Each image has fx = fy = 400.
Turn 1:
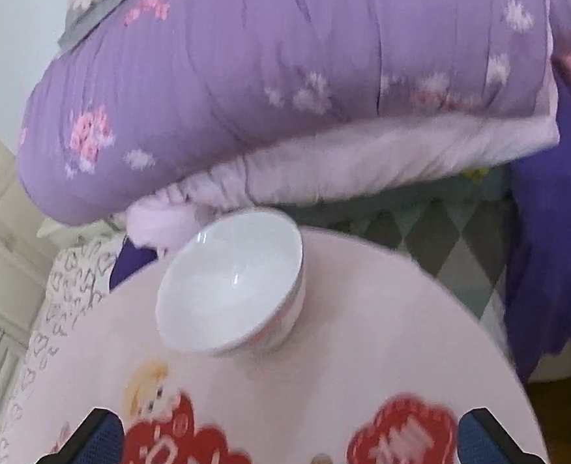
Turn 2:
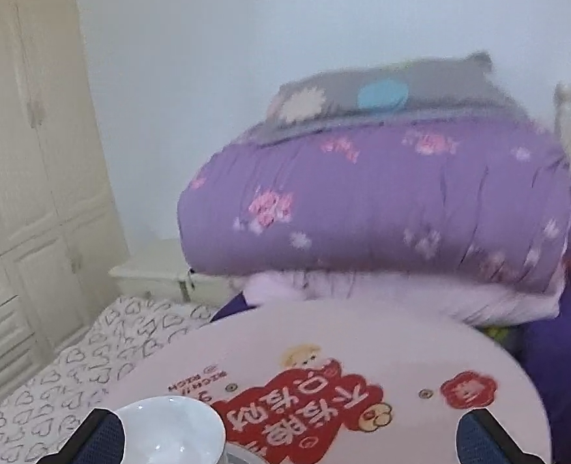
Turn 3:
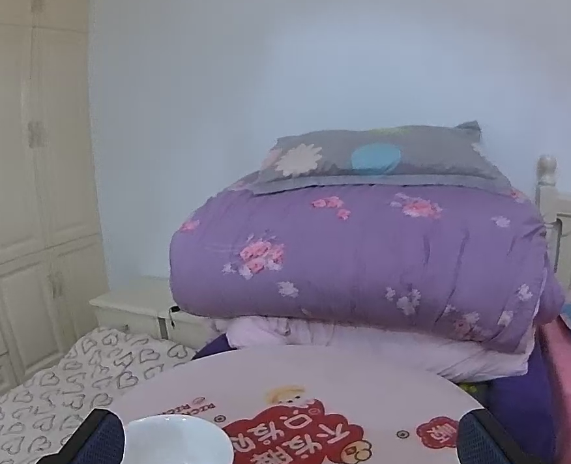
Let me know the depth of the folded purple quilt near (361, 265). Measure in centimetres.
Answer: 80.9
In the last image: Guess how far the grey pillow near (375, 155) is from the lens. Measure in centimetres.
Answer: 103.6
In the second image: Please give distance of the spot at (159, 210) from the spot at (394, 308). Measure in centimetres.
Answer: 150.7
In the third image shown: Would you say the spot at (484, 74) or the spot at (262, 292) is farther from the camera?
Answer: spot at (484, 74)
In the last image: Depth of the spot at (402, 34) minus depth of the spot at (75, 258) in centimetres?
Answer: -61.8
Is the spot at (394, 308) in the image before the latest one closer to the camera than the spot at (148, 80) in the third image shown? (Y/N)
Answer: Y
